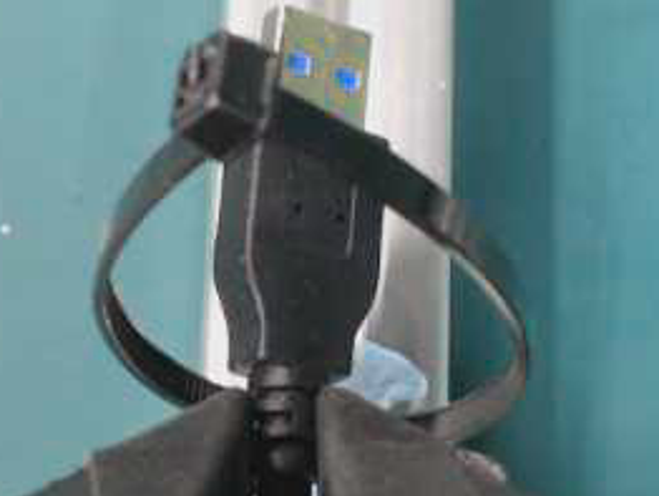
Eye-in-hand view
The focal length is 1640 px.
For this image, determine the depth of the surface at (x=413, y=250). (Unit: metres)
Approx. 0.20 m
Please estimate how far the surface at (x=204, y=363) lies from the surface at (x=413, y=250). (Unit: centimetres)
Approx. 3 cm
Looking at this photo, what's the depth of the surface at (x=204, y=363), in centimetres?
Approx. 21 cm
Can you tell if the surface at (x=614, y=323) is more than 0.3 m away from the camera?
Nope
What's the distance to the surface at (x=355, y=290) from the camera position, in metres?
Approx. 0.16 m
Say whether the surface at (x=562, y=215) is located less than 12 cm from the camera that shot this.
Nope
